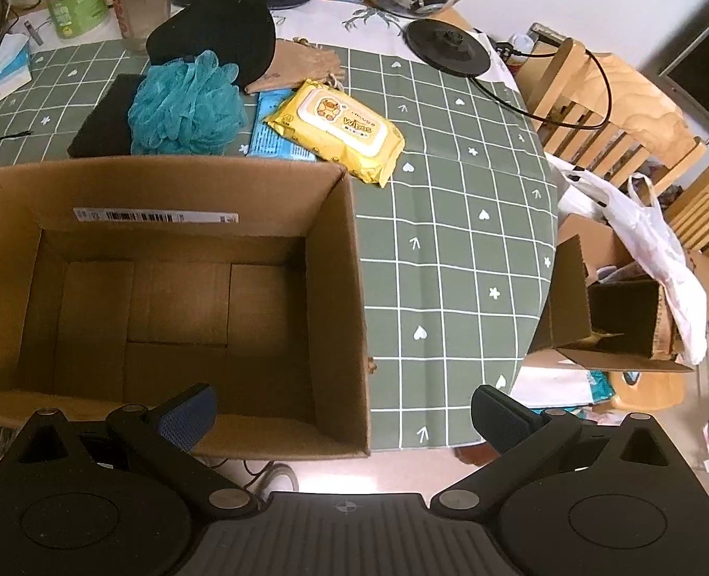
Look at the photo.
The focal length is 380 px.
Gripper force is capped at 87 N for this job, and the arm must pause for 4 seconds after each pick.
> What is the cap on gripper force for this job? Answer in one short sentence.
The gripper force is capped at 87 N.
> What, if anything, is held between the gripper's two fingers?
Nothing is held between the gripper's fingers, which are wide apart.
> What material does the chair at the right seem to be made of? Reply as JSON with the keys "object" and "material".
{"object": "chair", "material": "wood"}
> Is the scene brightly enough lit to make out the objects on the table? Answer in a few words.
Yes, it's well lit.
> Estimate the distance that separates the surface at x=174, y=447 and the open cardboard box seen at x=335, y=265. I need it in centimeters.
The distance from the surface at x=174, y=447 to the open cardboard box seen at x=335, y=265 is 17.5 cm.
